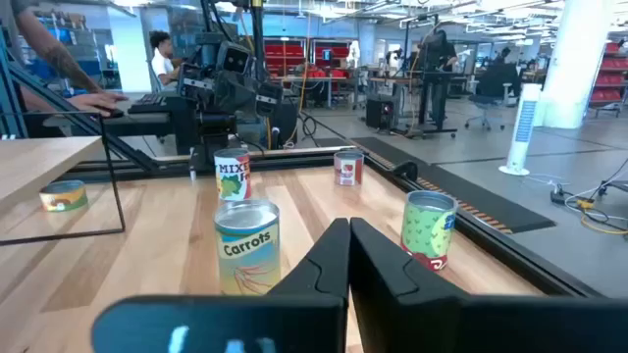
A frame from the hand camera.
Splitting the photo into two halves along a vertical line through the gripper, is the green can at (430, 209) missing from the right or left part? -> left
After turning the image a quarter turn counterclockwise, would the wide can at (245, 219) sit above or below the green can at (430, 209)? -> below
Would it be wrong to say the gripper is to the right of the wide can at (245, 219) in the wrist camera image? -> no
